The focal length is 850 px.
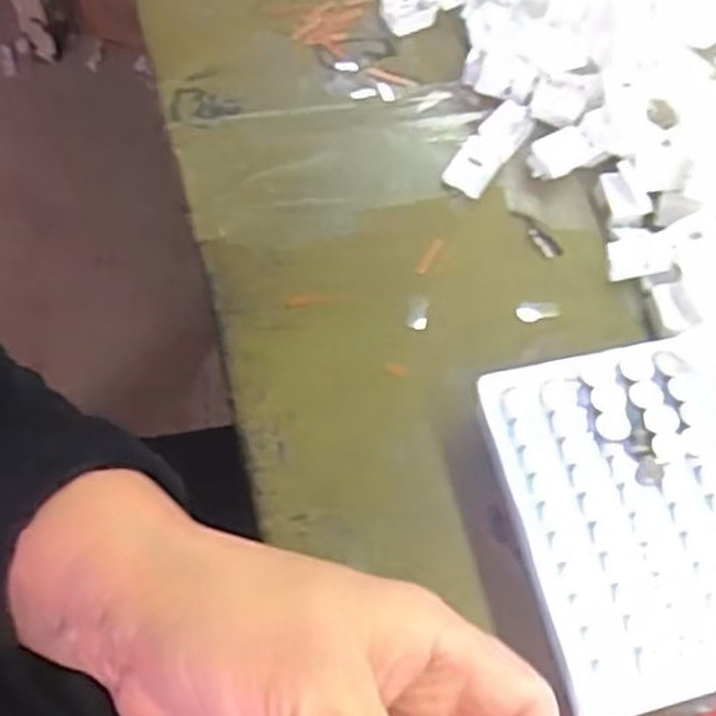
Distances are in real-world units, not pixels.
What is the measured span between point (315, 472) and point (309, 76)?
205 mm

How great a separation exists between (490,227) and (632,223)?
0.220ft

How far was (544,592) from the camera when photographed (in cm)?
29.1

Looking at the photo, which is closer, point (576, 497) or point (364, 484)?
point (576, 497)

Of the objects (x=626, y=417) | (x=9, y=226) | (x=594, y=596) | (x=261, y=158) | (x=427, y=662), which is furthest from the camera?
(x=9, y=226)

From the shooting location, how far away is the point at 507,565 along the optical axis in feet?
1.07

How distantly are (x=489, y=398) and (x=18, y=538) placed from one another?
0.555ft

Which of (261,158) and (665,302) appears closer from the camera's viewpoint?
(665,302)

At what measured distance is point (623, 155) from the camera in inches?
15.64

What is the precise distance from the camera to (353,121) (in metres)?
0.42

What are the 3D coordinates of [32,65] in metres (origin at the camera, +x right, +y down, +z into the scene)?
(-0.492, -0.443, 1.404)

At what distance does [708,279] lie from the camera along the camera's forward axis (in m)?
0.37

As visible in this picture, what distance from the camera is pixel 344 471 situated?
34.0cm

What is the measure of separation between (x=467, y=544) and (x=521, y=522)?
0.106 ft

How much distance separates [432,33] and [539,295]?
0.542ft

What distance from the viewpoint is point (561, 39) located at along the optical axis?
1.346ft

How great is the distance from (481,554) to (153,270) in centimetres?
111.2

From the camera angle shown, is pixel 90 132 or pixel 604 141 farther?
pixel 90 132

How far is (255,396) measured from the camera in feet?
1.14

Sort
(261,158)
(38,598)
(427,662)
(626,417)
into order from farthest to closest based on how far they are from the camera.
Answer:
(261,158) > (626,417) > (38,598) > (427,662)

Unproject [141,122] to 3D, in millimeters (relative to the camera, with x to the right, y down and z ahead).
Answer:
(-323, -354, 1367)

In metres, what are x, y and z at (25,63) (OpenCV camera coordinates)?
(-0.502, -0.447, 1.405)

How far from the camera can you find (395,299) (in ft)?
1.22
